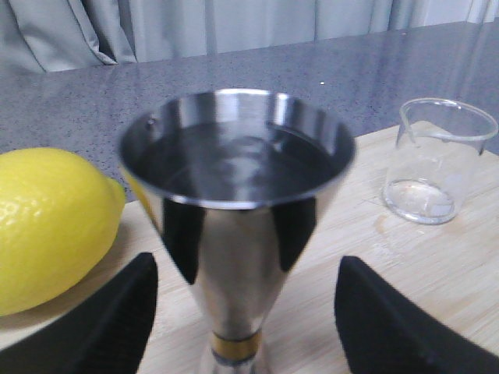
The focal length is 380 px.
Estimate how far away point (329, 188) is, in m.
0.067
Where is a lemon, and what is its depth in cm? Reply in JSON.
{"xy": [51, 226], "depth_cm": 15.2}
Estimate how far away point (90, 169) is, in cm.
17.5
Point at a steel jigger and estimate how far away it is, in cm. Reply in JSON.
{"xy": [238, 202], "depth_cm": 6.0}
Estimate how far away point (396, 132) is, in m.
0.326
